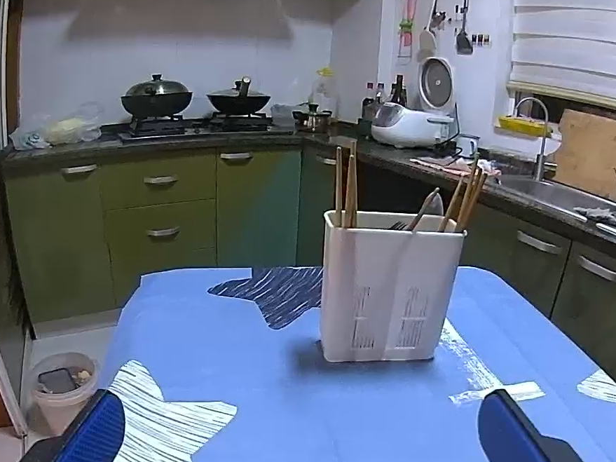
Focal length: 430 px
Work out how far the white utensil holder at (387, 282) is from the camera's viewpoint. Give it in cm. Approximately 43.5 cm.
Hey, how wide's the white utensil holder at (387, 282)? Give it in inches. Approximately 5.5 in.
